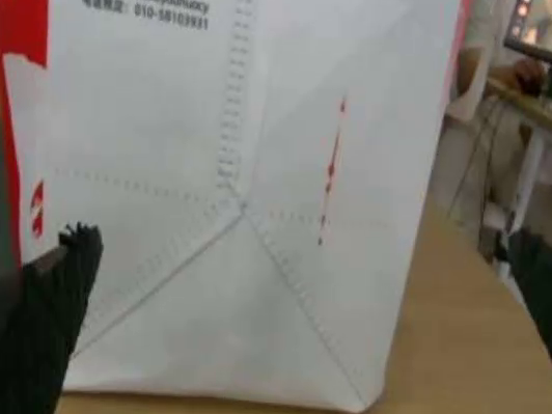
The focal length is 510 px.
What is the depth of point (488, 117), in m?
1.61
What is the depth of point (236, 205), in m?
0.25
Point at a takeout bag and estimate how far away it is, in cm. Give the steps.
Position in the image: (225, 46)
Endpoints: (9, 141), (436, 141)
Span in the image = 436 - 9 = 427 px
True span: about 21.7 cm
Distance = focal length * true span / span in the image = 510 * 21.7 / 427 = 25.9 cm
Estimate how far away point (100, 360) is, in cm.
27.1
